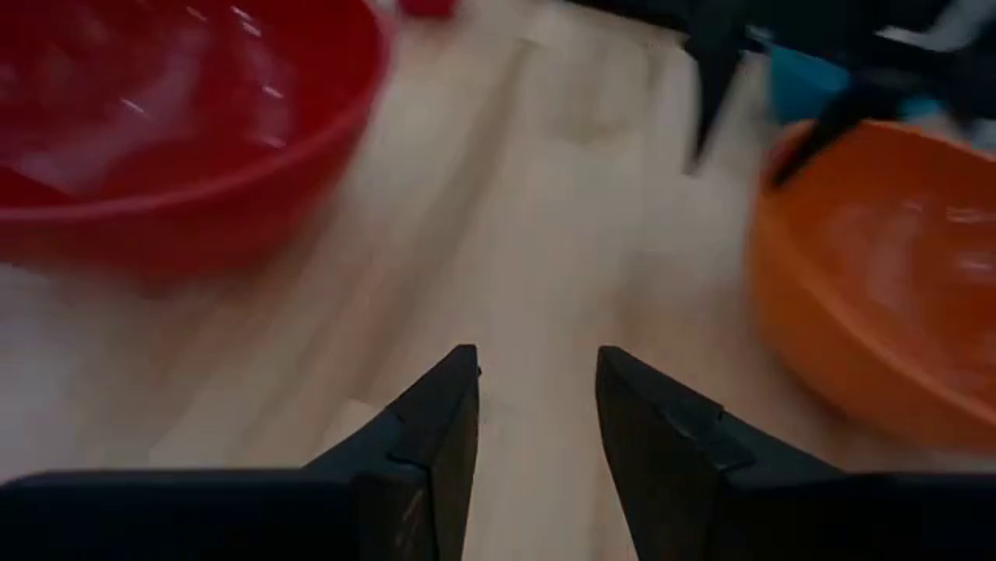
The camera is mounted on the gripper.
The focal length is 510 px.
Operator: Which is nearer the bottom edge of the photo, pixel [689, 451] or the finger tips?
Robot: Pixel [689, 451]
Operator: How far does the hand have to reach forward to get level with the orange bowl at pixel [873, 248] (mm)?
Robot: Approximately 209mm
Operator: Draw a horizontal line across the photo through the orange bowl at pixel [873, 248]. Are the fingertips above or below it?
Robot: Below
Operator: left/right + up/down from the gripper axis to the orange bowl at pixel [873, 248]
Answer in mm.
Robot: Right 224mm; down 30mm
